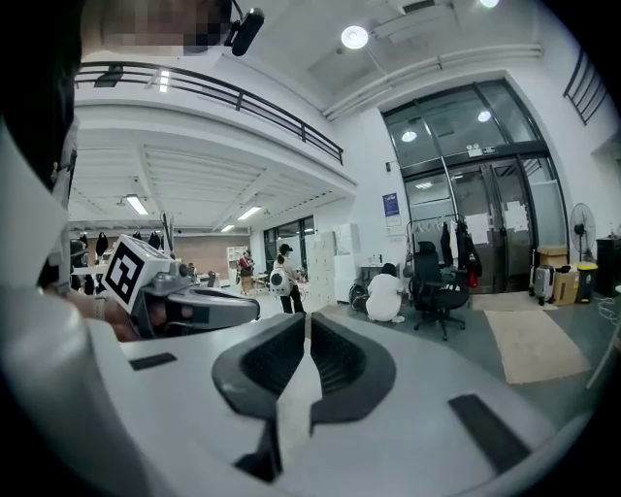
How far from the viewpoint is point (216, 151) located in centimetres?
135.2

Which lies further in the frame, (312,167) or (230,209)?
(230,209)

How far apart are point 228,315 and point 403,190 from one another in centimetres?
333.2

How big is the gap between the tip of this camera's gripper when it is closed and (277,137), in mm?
2178

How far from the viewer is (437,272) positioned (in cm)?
160.0

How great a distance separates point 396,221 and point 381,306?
5.773 feet

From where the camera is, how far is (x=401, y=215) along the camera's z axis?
8.679 feet

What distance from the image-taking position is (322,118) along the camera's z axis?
10.373 feet

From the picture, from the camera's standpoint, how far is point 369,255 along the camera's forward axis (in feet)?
10.151

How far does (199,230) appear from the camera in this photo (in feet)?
14.840

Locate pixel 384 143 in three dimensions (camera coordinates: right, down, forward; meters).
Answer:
(1.680, -2.239, 2.713)

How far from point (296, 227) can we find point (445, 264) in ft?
13.418

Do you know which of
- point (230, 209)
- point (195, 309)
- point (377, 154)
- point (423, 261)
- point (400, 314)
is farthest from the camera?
point (230, 209)

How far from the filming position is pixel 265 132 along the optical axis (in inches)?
60.21

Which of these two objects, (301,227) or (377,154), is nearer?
(377,154)

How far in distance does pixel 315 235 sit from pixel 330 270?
96.3 centimetres

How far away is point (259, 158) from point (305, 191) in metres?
2.065

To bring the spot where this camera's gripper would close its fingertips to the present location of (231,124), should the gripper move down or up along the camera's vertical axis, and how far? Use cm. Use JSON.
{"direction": "up", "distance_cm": 139.6}

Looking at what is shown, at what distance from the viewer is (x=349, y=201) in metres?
3.410

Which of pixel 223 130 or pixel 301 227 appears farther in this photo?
pixel 301 227

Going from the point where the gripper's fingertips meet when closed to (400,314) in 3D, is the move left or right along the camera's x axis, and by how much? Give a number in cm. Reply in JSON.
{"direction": "right", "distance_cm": 149.4}

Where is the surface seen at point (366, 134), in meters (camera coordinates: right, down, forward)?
(1.374, -2.650, 2.975)

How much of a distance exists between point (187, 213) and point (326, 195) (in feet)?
13.638

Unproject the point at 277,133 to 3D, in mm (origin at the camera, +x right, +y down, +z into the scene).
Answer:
(-446, -1455, 1662)

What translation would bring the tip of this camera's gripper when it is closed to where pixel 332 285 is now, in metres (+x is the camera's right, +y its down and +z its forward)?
(0.519, 0.967, 3.191)

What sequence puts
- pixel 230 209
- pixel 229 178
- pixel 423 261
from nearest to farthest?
1. pixel 423 261
2. pixel 229 178
3. pixel 230 209

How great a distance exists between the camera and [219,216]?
4.386 meters
